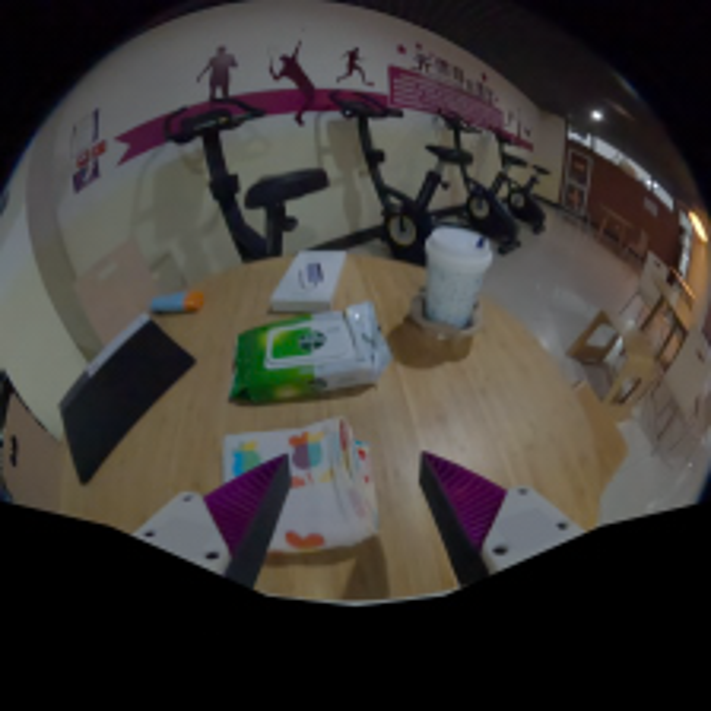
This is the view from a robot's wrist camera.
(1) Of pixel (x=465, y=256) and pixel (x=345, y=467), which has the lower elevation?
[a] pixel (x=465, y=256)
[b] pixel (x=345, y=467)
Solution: b
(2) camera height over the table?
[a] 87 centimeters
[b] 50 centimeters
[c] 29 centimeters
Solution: c
